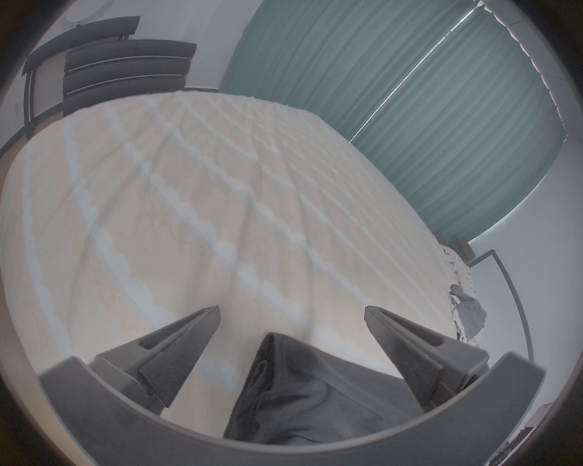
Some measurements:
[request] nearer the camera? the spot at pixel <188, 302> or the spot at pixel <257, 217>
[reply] spot at pixel <188, 302>
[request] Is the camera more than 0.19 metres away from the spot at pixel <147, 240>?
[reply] No.
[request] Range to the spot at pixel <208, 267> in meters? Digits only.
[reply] 0.123
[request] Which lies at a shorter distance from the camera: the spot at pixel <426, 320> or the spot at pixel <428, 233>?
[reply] spot at pixel <426, 320>
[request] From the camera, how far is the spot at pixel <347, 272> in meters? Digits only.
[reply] 0.216
